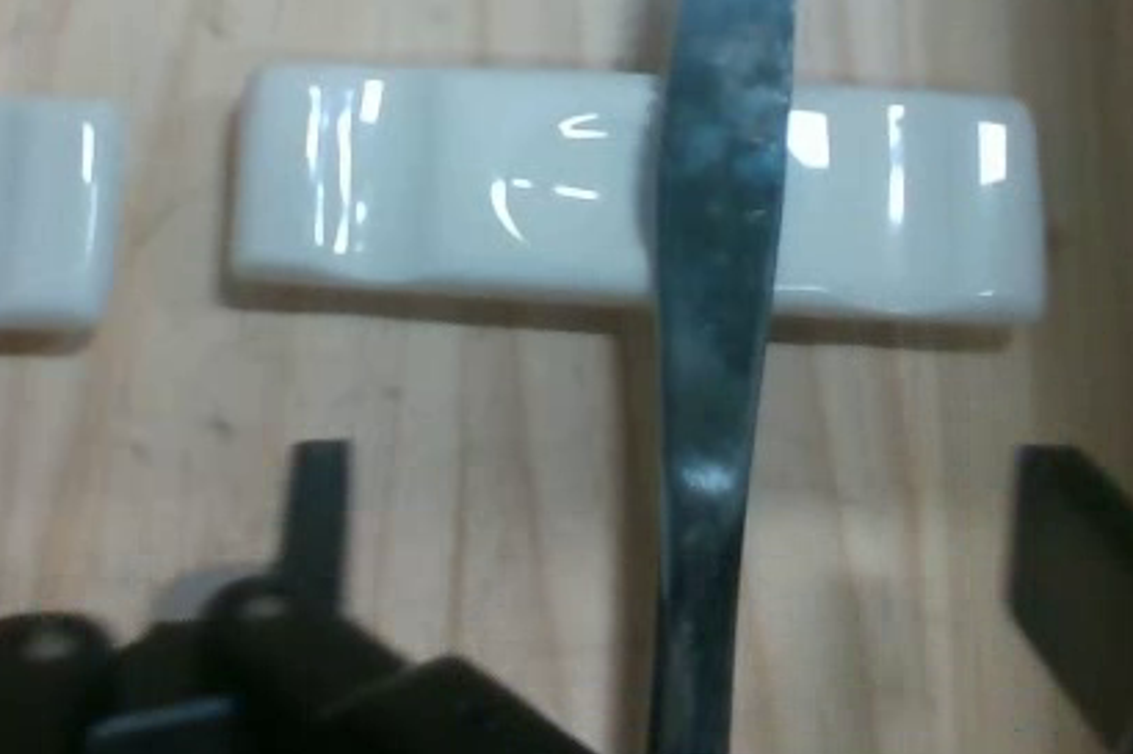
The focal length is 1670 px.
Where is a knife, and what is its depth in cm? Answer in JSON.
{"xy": [730, 75], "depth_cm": 24.5}
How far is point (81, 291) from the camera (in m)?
0.236
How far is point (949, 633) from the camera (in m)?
0.235
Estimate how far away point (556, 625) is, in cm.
23.4
